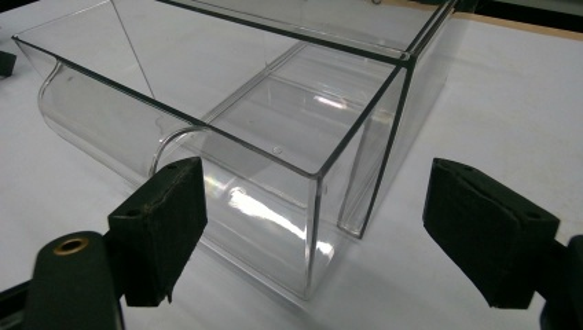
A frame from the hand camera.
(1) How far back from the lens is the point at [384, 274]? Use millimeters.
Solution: Approximately 159 mm.
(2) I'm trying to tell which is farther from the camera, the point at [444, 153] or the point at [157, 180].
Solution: The point at [444, 153].
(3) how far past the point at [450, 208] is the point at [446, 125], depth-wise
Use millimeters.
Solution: Approximately 150 mm.
